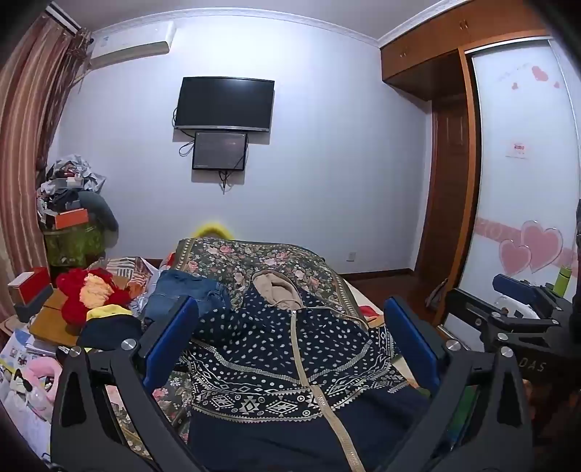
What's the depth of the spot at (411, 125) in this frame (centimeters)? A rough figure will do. That's 191 centimeters.
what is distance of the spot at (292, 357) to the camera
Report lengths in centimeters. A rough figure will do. The spot at (292, 357) sits about 45 centimeters away.
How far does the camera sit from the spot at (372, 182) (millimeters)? Roughly 1949 millimeters from the viewpoint.
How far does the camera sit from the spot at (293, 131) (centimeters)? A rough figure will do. 165 centimeters.
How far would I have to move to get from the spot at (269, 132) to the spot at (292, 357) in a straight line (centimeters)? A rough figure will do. My estimate is 158 centimeters.
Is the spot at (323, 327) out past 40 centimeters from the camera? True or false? True
